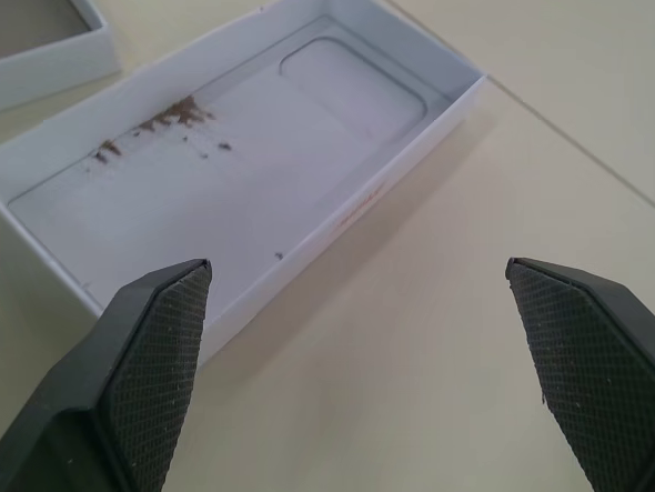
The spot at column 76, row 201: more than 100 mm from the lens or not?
Yes
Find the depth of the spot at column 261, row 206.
Approx. 196 mm
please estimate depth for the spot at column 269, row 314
Approx. 169 mm
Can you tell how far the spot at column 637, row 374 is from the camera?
Approx. 62 mm
